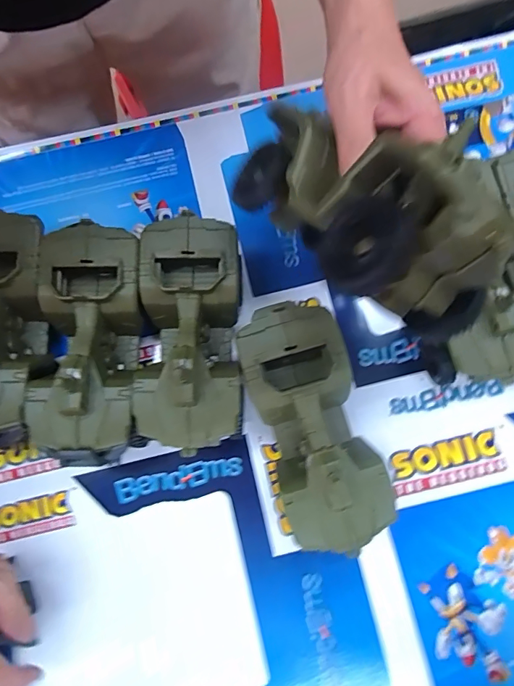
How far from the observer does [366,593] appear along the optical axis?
1.149ft

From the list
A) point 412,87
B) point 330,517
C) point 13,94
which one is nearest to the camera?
point 412,87

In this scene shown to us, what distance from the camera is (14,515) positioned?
36.4cm

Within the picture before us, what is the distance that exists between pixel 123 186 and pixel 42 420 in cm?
23.6

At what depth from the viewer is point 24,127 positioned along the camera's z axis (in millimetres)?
495

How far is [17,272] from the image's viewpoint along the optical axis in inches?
13.05

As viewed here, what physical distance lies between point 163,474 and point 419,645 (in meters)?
0.248

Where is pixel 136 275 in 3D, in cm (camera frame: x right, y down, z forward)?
(-9.4, -5.3, 33.4)

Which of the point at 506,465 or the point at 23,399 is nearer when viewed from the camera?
the point at 23,399

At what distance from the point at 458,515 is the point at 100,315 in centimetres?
33.9

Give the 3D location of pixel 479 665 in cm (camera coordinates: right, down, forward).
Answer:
(17.7, 25.6, 34.0)

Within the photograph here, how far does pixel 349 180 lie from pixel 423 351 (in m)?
0.225

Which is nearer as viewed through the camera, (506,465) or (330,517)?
(330,517)

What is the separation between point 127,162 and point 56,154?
0.229 feet

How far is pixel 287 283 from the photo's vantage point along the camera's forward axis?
0.401m

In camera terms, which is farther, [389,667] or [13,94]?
[13,94]

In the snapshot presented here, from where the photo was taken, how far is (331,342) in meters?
0.320

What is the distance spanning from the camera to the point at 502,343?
31.7 centimetres

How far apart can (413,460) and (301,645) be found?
0.175 meters

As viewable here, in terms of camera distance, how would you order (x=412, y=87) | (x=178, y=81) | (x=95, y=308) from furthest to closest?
(x=178, y=81) > (x=95, y=308) > (x=412, y=87)

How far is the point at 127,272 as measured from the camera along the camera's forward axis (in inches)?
13.12

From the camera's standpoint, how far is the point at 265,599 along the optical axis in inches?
13.81

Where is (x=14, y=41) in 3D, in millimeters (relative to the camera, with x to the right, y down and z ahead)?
(-216, -268, 381)
